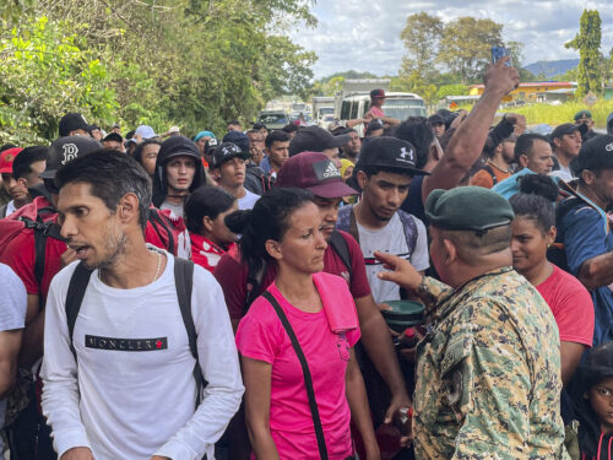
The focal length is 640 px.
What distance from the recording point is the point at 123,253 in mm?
2403

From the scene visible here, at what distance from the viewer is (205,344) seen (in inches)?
95.5

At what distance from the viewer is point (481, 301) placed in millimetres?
1995

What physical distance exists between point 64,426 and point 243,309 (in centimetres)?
91

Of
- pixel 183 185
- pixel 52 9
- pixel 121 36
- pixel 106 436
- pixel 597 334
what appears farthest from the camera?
pixel 121 36

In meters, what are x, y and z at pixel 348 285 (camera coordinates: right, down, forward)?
(0.21, 0.27, 3.09)

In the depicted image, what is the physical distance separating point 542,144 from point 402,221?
250 cm

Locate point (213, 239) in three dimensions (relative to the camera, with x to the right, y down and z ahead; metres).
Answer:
(-0.56, 0.06, 3.94)

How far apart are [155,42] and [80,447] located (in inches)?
659

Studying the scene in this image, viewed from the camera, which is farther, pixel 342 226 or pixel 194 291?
pixel 342 226

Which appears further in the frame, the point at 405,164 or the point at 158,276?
the point at 405,164

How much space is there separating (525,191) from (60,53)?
9.38m

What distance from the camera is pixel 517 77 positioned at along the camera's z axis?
12.2 feet

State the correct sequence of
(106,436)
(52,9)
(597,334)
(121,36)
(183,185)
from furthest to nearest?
(121,36), (52,9), (183,185), (597,334), (106,436)

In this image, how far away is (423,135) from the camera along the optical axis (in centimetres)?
516

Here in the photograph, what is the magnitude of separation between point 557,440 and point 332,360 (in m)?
0.93

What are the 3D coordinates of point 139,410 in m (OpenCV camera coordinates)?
(-0.61, 0.66, 2.40)

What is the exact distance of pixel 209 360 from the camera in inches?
95.5

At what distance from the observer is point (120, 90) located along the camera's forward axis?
619 inches

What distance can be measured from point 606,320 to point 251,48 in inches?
886

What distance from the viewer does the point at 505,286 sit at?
2.05 metres

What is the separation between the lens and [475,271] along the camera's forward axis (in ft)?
7.18
